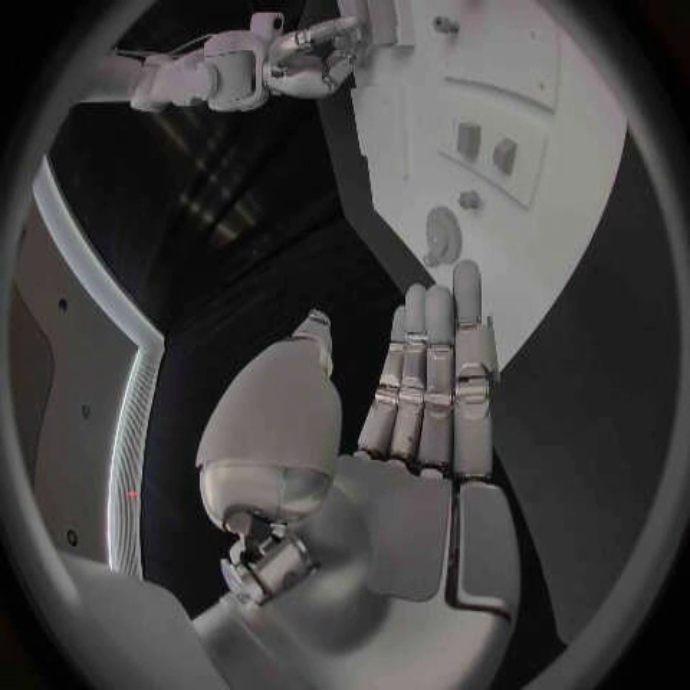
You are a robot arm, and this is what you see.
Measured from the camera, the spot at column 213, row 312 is 129cm away.
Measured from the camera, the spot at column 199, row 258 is 111cm away.
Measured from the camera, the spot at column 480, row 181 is 13cm away.
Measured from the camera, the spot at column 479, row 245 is 17cm away.
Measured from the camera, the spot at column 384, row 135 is 23cm away.
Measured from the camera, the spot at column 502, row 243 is 14cm away.
